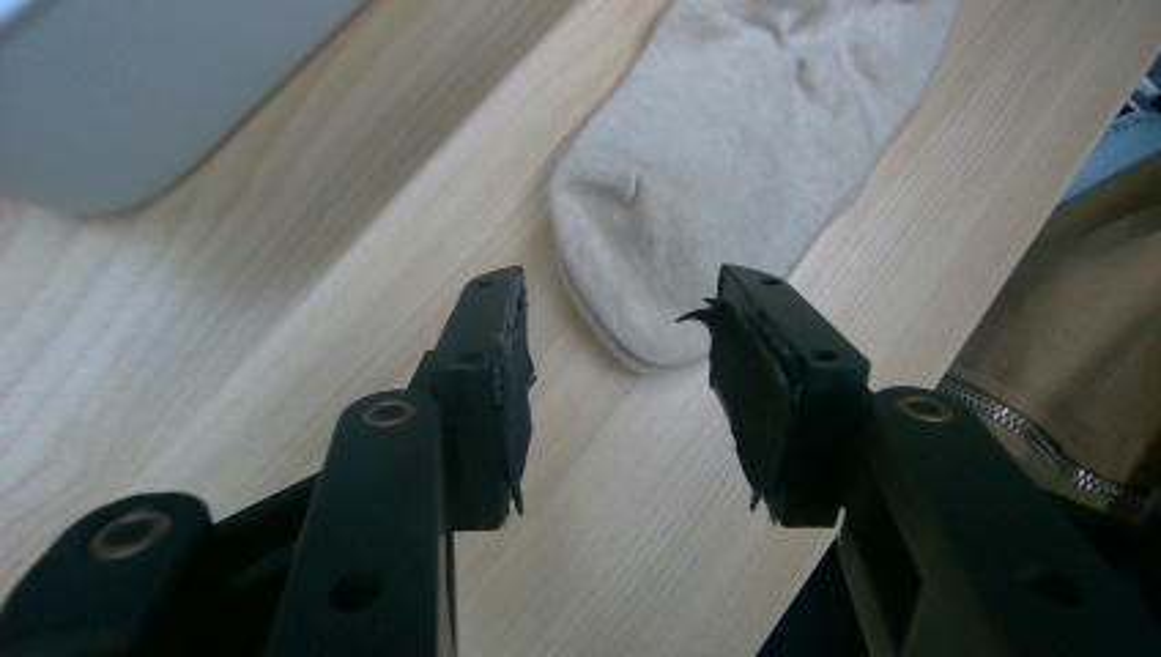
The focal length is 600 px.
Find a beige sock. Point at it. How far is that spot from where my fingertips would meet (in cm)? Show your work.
Where the fingertips would meet: at (607, 303), depth ≈ 10.8 cm
Beige sock: at (757, 113), depth ≈ 20.0 cm
Ahead = object depth - fingertip depth = 20.0 - 10.8 = 9.2 cm
Right of the fingertips ≈ 5.5 cm
Down from the fingertips ≈ -6.8 cm
Total distance = √(ahead² + right² + down²) = √(9.2² + 5.5² + (-6.8)²) = 12.7 cm
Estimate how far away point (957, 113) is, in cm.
21.5
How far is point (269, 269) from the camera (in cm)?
16.9
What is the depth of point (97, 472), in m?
0.16
